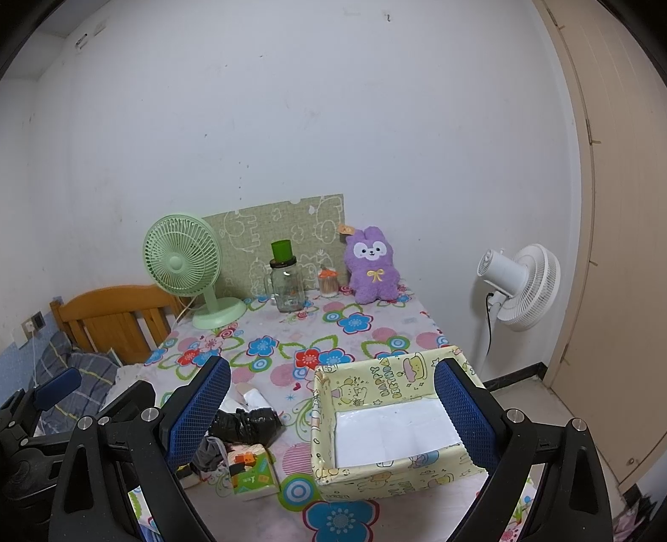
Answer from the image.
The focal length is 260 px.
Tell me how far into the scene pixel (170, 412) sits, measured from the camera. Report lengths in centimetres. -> about 6.4 cm
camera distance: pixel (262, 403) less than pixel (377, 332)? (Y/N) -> Y
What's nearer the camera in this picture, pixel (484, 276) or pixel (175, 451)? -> pixel (175, 451)
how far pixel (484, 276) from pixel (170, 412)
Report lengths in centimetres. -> about 79.9 cm
